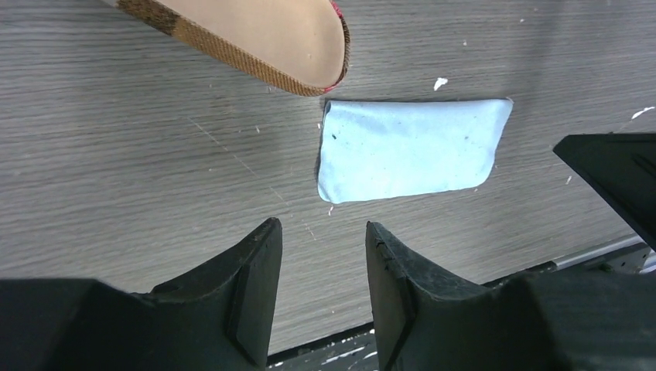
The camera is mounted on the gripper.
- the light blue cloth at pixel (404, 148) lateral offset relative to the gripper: 5 centimetres right
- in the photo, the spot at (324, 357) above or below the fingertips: below
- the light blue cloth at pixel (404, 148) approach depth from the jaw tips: 8 centimetres
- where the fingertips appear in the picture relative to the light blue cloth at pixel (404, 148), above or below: below
